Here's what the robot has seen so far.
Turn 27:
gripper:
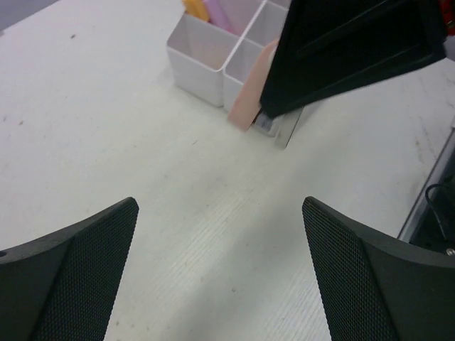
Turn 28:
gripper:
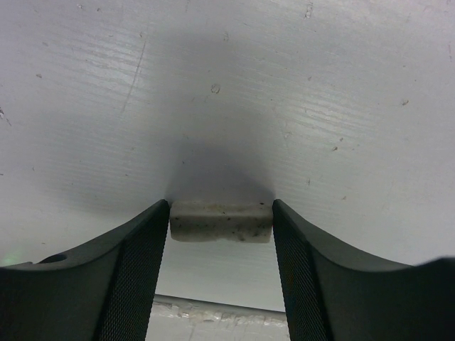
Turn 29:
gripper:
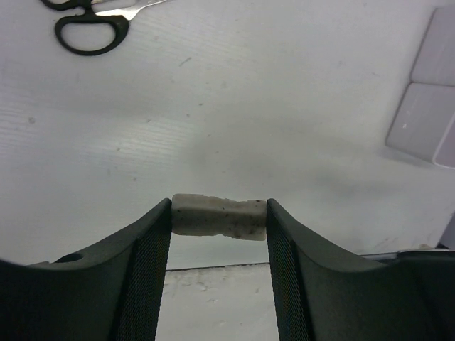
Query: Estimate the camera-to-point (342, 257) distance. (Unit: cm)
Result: From the viewpoint of this photo, point (342, 257) is 7.2 cm away.
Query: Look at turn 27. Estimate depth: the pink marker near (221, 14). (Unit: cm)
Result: The distance from the camera to the pink marker near (221, 14) is 38.7 cm.
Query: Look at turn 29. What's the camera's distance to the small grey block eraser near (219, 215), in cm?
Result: The small grey block eraser near (219, 215) appears at a camera distance of 14.0 cm.
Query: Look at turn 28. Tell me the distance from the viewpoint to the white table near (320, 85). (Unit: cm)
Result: The white table near (320, 85) has a depth from the camera of 12.0 cm.
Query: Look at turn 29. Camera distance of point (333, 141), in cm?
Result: The distance from the camera to point (333, 141) is 35.2 cm.
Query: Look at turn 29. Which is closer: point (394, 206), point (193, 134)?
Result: Between point (394, 206) and point (193, 134), the lens is nearest to point (193, 134).
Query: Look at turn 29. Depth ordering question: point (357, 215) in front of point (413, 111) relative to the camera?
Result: nope
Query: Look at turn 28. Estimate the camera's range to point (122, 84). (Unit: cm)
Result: Measured from the camera, point (122, 84) is 11.7 cm away.
